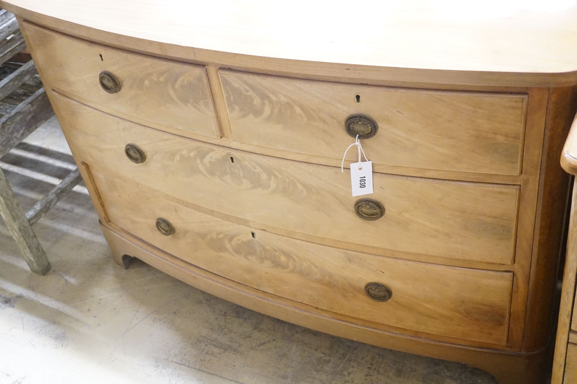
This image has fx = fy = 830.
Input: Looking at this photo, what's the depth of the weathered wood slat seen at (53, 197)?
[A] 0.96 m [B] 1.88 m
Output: [B] 1.88 m
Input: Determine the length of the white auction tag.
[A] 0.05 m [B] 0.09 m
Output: [A] 0.05 m
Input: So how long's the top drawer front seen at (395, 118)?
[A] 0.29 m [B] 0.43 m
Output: [B] 0.43 m
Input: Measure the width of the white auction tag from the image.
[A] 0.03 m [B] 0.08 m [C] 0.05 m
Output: [A] 0.03 m
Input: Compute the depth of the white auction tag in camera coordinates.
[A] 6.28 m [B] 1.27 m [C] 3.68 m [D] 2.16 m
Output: [B] 1.27 m
